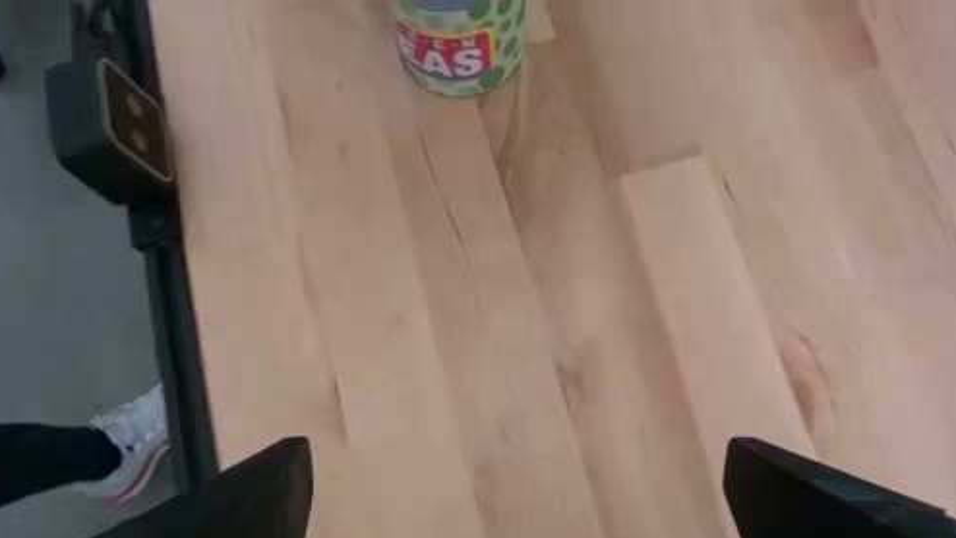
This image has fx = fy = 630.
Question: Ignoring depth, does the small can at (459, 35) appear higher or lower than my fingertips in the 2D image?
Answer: The small can at (459, 35) is higher in the 2D image.

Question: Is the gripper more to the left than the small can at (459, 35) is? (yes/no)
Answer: No

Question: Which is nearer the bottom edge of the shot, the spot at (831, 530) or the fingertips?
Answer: The spot at (831, 530) is nearer the bottom of the shot than the fingertips.

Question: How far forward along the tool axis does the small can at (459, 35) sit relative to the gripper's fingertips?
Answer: 0.191 m ahead.

